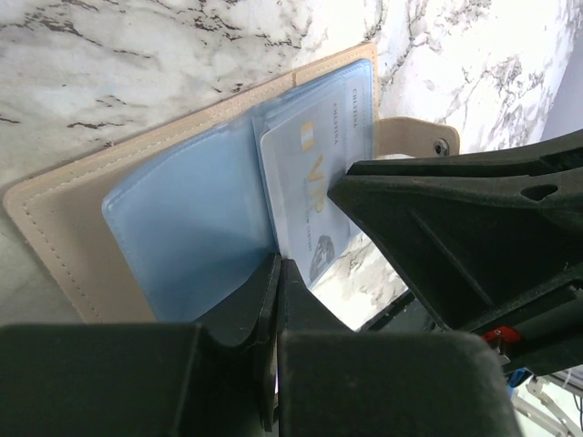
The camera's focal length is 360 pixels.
Looking down from my wrist, is the beige cover at (56,207) off to my left? yes
distance camera the beige cover at (56,207) approx. 9.2 cm
